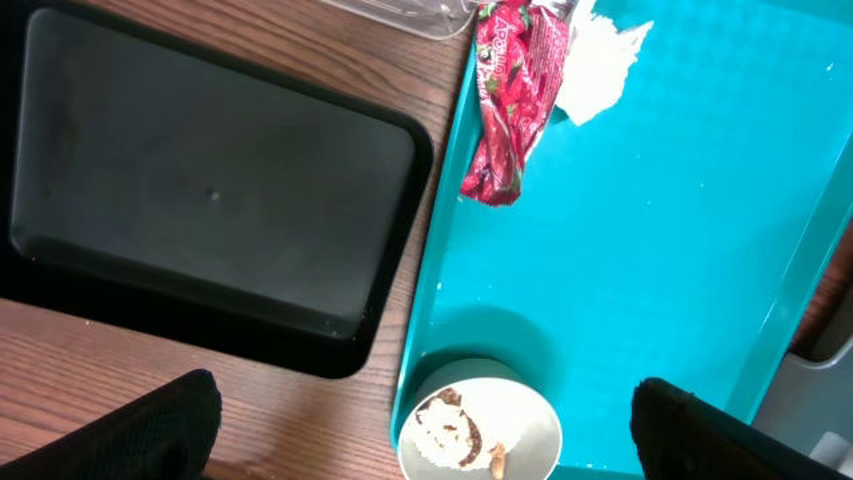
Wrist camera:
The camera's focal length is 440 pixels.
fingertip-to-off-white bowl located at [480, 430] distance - 282 mm
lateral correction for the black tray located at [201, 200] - left
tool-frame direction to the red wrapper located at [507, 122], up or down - up
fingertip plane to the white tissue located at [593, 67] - 208 mm
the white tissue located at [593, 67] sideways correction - 100 mm to the right
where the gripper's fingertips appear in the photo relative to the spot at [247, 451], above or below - above
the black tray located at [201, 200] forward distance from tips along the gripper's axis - 208 mm
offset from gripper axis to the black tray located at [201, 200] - 156 mm to the left, then 34 mm down
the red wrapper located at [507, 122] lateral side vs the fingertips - right
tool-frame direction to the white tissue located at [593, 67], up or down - up
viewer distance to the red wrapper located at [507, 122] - 270 mm
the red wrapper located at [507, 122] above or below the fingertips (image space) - above
